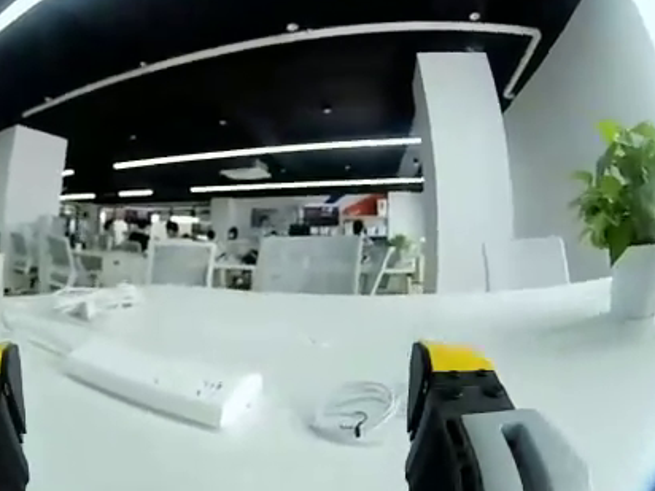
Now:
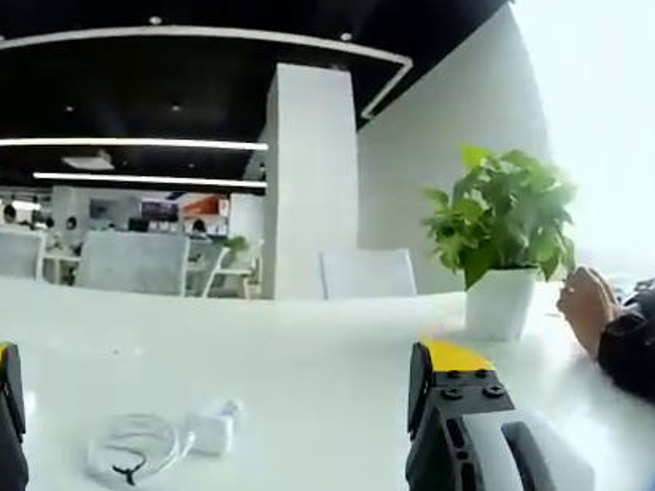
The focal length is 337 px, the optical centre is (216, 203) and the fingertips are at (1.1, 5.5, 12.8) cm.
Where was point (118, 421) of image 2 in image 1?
[341, 389]
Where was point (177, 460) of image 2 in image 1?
[390, 416]
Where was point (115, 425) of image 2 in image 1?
[337, 393]
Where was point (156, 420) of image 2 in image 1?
[376, 385]
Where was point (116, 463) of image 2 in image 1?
[339, 422]
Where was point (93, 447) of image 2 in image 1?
[319, 411]
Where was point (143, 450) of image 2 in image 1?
[363, 410]
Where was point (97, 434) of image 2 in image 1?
[322, 402]
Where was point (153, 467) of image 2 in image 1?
[373, 422]
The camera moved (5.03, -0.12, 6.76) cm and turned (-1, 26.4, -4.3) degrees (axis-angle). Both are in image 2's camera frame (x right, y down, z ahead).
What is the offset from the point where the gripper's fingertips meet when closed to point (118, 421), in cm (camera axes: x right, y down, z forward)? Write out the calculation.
Match in image 1: (341, 389)
Lens distortion: too large to triangulate
Depth by eye ≈ 22.0 cm
Right of the camera ≈ -7.8 cm
Down from the camera ≈ 17.5 cm
Offset = (right, down, depth) - fingertips = (-7.8, 17.5, 22.0) - (1.1, 5.5, 12.8) = (-8.9, 12.0, 9.2) cm
Would closing now pinch that exact spot? no
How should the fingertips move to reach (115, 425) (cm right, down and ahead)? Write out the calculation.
Match in image 1: (337, 393)
Lens distortion: too large to triangulate
Depth by eye ≈ 21.8 cm
Right of the camera ≈ -8.0 cm
Down from the camera ≈ 17.8 cm
Offset = (right, down, depth) - fingertips = (-8.0, 17.8, 21.8) - (1.1, 5.5, 12.8) = (-9.1, 12.3, 9.0) cm
Would closing now pinch that exact spot? no
